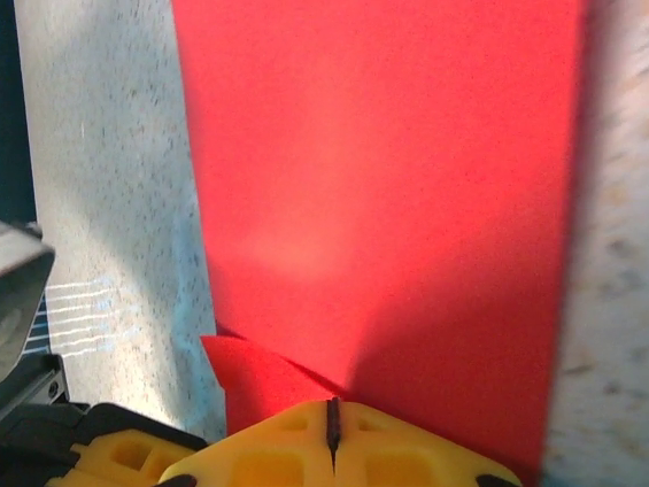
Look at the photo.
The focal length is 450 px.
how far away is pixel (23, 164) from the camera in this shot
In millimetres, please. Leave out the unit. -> 593
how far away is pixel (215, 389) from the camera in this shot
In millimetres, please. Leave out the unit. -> 159
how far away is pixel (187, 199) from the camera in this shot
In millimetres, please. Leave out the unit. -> 162
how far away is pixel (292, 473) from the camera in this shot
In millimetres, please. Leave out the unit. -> 70
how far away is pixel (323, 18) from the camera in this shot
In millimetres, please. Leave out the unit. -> 91
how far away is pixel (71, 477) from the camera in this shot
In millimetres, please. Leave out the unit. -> 116
